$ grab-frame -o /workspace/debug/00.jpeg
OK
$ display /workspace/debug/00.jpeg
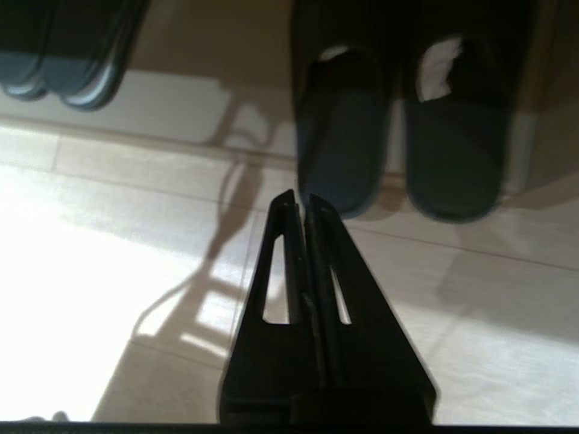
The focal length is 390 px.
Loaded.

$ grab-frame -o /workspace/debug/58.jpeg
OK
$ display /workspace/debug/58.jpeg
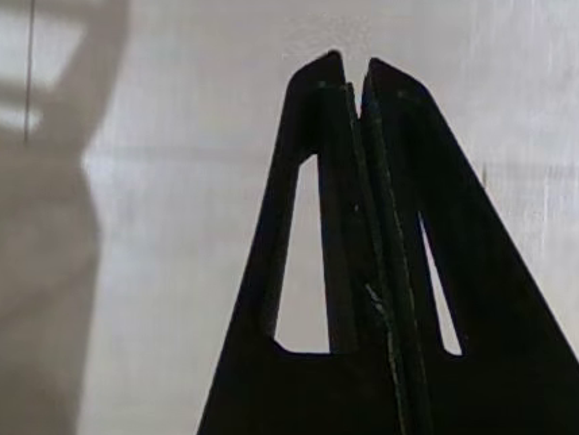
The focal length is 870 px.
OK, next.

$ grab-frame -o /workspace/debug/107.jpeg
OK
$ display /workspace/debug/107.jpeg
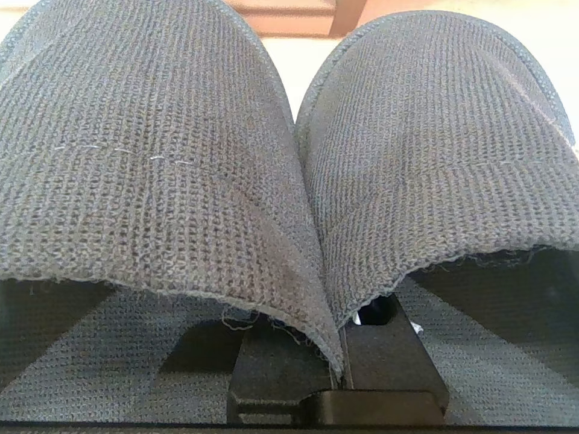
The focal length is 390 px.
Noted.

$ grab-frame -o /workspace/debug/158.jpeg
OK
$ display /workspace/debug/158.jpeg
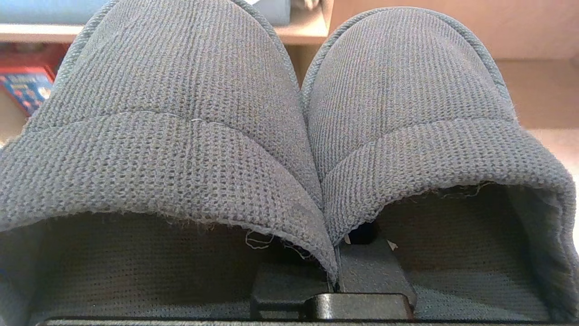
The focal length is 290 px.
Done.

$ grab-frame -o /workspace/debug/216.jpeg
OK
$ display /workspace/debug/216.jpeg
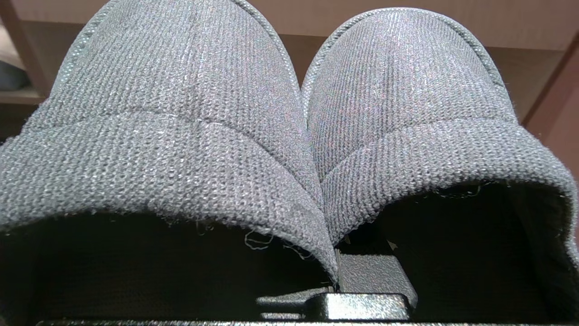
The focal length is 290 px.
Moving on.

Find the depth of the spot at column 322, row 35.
Looks like 58.4 cm.
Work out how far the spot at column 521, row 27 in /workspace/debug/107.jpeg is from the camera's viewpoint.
It's about 59.1 cm away.
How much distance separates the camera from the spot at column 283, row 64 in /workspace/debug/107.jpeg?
Depth: 57.8 cm.
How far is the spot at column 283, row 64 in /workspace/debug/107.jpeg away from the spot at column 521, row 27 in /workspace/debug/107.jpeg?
It comes to 36.6 cm.
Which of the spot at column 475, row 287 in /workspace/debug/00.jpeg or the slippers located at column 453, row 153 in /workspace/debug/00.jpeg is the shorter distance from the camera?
Looks like the slippers located at column 453, row 153 in /workspace/debug/00.jpeg.
